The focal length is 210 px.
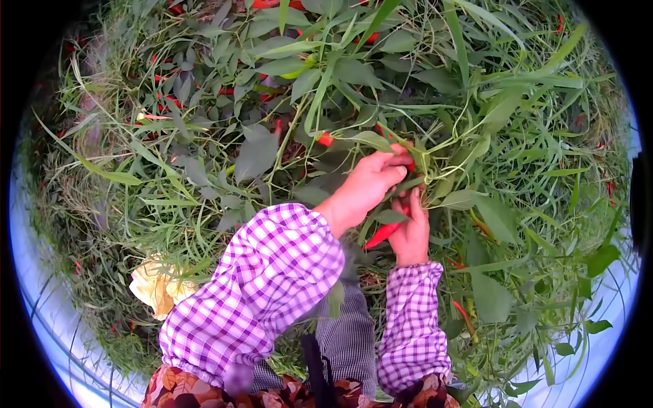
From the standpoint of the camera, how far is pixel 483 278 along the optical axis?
0.572ft

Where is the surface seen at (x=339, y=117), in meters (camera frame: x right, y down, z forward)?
(0.021, -0.175, 0.395)

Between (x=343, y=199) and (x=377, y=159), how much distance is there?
7.6 cm

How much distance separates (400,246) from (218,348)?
12.02 inches

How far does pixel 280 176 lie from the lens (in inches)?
19.70

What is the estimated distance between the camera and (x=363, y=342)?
17.38 inches

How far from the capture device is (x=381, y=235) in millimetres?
357

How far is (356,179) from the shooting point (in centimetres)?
24.2

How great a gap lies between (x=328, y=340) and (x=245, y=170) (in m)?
0.465

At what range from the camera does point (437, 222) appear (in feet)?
1.425

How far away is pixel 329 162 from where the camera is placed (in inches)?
16.46

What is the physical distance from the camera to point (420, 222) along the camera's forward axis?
31.4cm

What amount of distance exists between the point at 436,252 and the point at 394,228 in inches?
7.69

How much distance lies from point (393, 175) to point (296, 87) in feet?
0.565

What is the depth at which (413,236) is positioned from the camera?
317 millimetres

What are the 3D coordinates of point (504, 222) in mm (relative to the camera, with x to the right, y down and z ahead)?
(238, 25, 207)

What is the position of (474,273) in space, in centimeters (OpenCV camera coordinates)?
(16.4, 7.9, 18.4)
